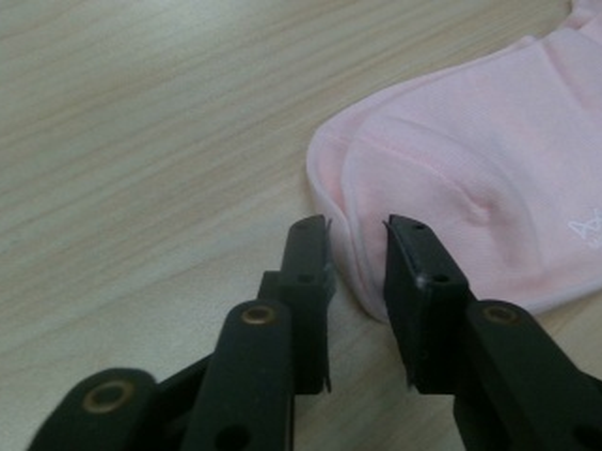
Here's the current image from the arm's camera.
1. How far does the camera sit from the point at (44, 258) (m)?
0.111 m.
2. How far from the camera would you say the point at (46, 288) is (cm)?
10.8 cm.
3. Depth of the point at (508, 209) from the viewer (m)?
0.103 m.
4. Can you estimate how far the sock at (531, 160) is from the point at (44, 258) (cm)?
13.8 cm.
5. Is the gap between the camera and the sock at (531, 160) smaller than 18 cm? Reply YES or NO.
YES.
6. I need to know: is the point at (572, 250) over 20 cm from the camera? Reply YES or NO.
NO.
